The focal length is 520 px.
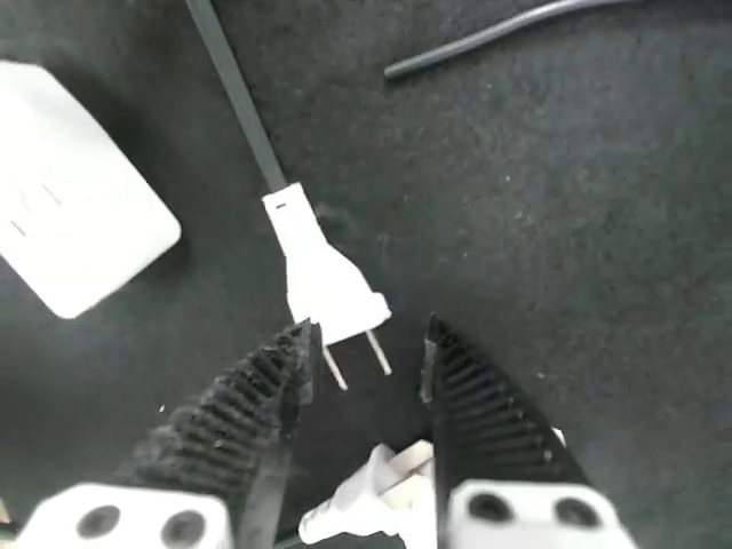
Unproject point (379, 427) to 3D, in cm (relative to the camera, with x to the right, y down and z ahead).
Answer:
(0.6, 4.8, 15.4)

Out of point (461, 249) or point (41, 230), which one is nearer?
point (41, 230)

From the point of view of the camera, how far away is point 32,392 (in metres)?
0.152

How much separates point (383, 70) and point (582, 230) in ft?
0.203

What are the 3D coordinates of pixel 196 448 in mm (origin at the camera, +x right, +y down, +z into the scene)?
(-28, 31, 89)

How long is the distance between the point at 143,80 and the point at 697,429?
0.175m

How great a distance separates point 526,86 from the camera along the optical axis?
0.115m

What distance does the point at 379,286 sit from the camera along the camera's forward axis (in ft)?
0.445

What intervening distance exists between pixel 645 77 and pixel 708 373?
0.278 ft

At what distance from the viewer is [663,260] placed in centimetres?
13.1

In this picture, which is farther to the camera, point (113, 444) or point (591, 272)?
point (113, 444)

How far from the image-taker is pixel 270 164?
0.123 meters

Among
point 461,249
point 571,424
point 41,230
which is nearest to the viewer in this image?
point 41,230

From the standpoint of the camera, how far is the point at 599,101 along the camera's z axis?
116mm

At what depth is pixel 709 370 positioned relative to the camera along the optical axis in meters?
0.144

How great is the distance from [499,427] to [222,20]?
0.099 metres

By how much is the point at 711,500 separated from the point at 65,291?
19.5 centimetres

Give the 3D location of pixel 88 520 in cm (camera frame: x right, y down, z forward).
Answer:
(-3.9, 3.7, 7.5)

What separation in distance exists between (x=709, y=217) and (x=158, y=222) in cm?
13.2

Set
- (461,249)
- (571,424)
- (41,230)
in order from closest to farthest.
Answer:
1. (41,230)
2. (461,249)
3. (571,424)

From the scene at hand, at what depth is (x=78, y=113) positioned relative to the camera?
11.7cm

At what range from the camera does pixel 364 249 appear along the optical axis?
0.132m

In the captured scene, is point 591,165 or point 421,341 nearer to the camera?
point 591,165
